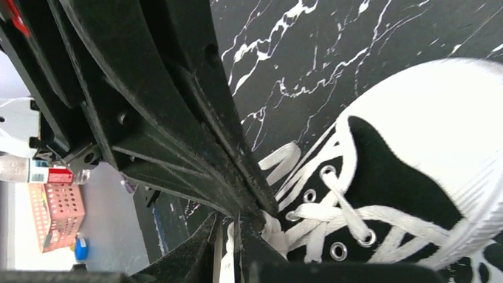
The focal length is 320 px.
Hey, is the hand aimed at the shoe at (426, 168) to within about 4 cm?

No.

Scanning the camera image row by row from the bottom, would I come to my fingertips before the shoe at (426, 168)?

Yes.

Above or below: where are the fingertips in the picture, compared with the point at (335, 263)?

Above.

